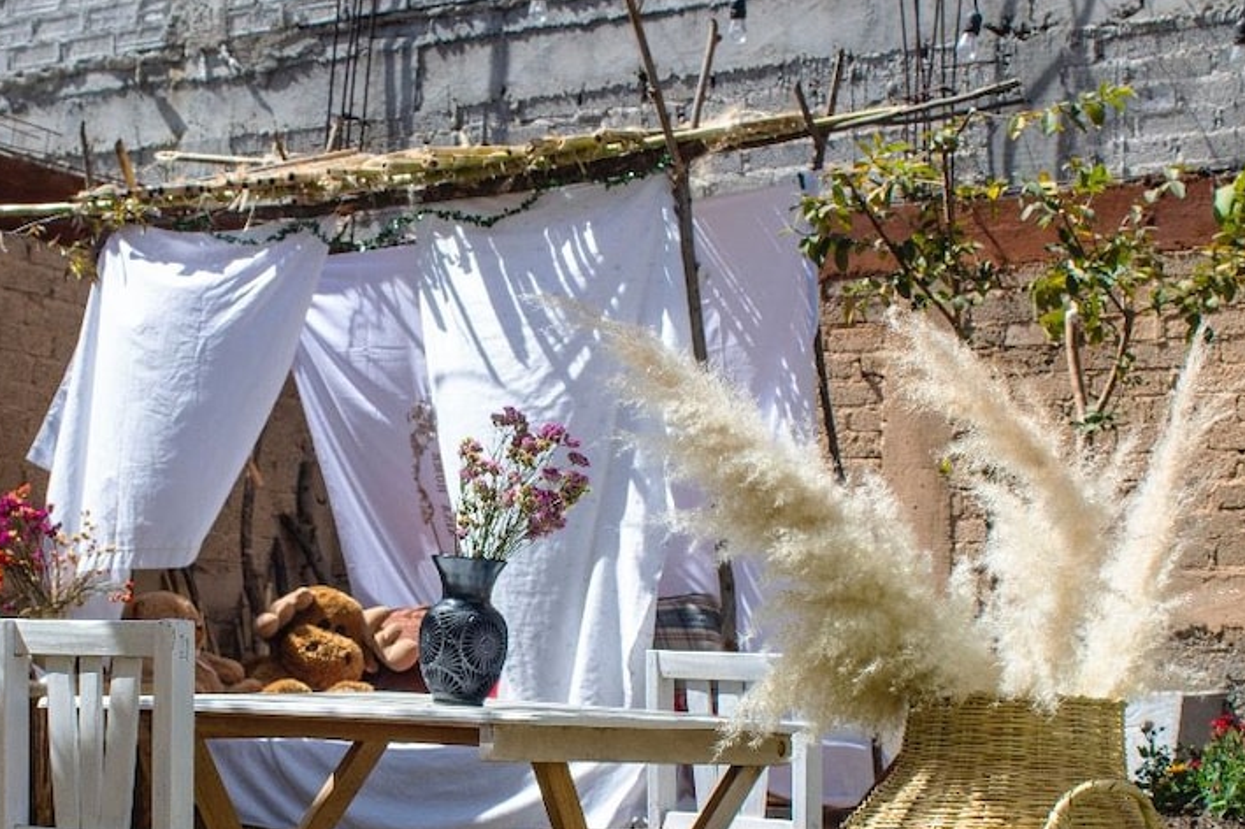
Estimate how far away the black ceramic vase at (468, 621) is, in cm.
328.1
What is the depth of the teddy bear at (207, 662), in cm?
574.2
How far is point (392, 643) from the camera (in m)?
6.035
